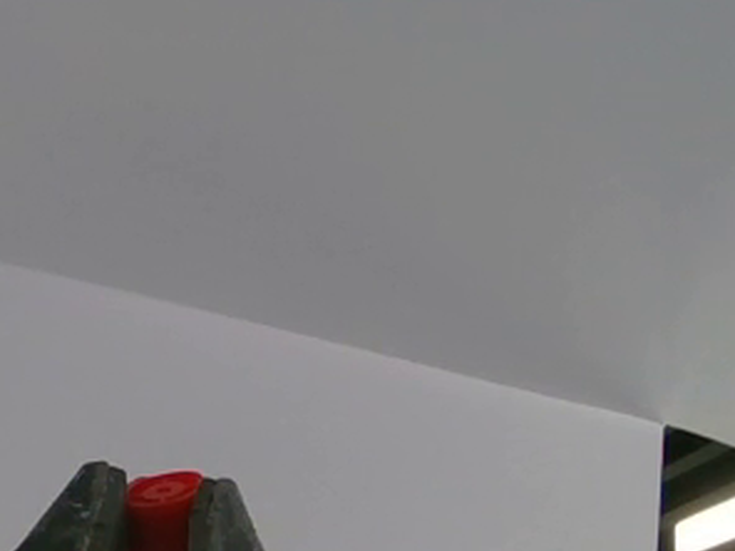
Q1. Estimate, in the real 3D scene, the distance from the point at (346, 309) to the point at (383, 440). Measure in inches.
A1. 5.7 in

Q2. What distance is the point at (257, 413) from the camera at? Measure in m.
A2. 1.077 m

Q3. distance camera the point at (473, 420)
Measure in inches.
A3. 45.1 in

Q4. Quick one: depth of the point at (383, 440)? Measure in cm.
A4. 110.5 cm

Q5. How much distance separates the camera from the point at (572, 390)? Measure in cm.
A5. 114.6 cm

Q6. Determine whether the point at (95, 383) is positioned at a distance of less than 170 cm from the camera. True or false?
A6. True

